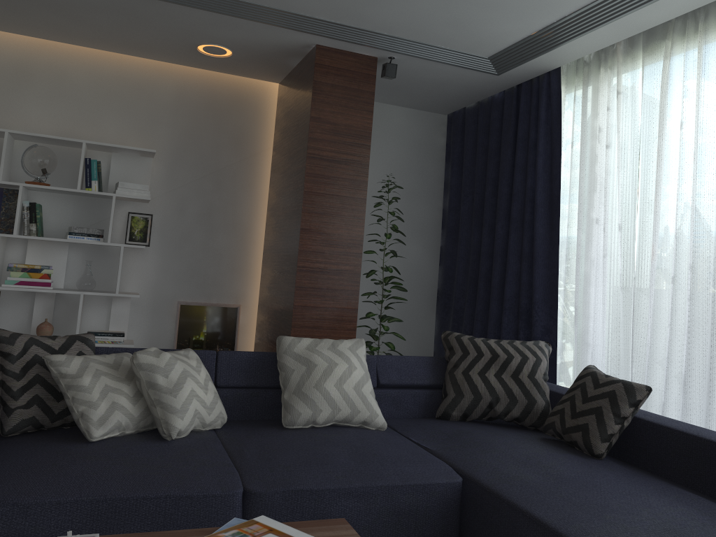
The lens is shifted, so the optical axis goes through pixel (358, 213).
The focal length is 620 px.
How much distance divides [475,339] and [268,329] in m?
1.82

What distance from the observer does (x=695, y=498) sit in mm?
2173

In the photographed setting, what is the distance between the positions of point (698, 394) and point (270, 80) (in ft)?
12.2

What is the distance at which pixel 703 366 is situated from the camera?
314 centimetres

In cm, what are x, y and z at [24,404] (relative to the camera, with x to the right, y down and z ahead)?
(-127, 73, 235)

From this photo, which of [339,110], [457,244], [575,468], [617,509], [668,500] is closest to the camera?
[617,509]

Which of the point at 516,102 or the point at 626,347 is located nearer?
the point at 626,347

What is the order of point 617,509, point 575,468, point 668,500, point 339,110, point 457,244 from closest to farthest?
point 617,509, point 668,500, point 575,468, point 339,110, point 457,244

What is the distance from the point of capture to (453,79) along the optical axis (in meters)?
4.71

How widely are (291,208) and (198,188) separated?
106 cm

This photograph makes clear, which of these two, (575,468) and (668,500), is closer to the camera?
(668,500)

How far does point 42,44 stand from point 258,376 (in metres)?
3.27

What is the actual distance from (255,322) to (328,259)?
1.30 meters

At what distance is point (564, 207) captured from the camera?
4.24 metres

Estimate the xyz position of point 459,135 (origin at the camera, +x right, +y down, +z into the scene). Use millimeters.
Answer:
(906, -689, 5500)

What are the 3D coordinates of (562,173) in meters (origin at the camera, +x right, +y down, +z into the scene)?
(1.41, -0.28, 4.26)

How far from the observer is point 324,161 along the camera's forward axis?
4.17m

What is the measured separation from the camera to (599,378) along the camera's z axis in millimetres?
2847

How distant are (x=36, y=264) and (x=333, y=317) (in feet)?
7.37

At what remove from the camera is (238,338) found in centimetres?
504

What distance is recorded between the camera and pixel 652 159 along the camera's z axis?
3.57m

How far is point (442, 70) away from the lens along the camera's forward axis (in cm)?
454

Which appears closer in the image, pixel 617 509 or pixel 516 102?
pixel 617 509
